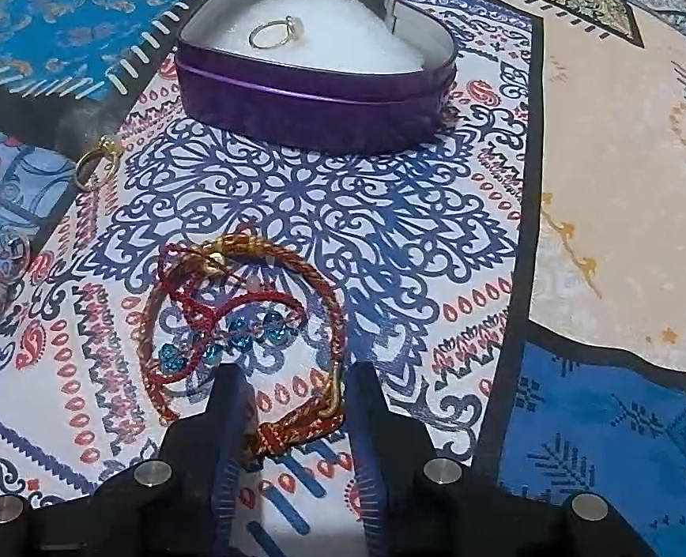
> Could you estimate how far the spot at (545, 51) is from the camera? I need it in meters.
It's roughly 0.217 meters from the lens.
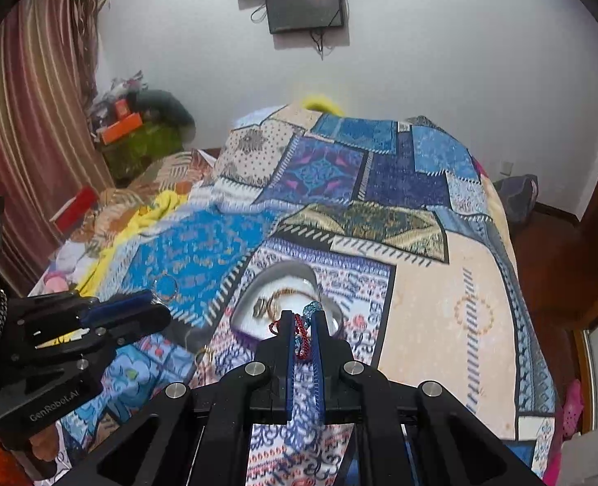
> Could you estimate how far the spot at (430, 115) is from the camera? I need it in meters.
It's roughly 1.151 meters from the lens.
